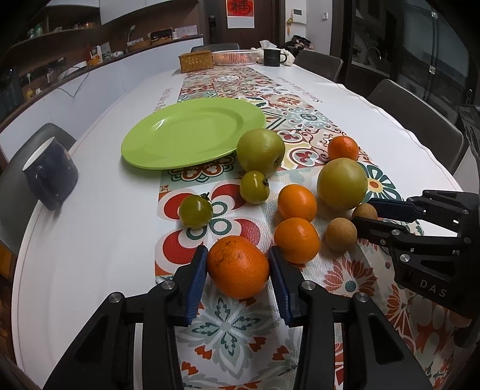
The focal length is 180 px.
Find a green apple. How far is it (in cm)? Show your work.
Pixel: (260, 148)
Opposite edges: (237, 145), (283, 157)
Size in the image = √((283 - 237)² + (157 - 145)²) = 48 px
Real size ≈ 4.6 cm
Distance = focal length · real size / size in the image = 180 · 4.6 / 48 = 17.2 cm
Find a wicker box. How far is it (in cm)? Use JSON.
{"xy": [199, 60], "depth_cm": 64.8}
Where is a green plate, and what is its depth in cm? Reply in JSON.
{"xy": [194, 132], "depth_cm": 25.4}
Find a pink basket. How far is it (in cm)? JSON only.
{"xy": [227, 57], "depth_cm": 69.8}
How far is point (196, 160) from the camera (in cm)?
18.2
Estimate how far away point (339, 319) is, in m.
0.060
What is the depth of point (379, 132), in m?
0.278
